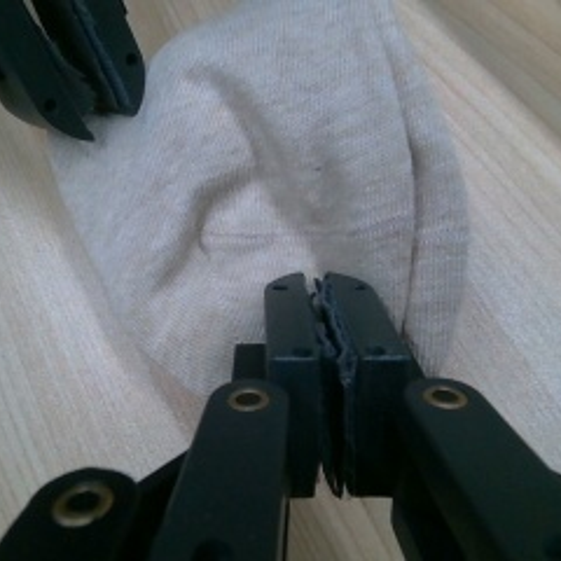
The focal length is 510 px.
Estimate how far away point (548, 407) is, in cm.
11.0
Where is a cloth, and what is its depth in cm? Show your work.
Pixel: (276, 171)
Edges: (70, 209), (459, 177)
Apparent size = sqrt((459 - 70)^2 + (209 - 177)^2) = 390 px
Physical size ≈ 8.1 cm
Depth = focal length * physical size / apparent size = 510 * 8.1 / 390 = 10.6 cm
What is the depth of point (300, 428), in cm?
6.5
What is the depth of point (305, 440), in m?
0.065
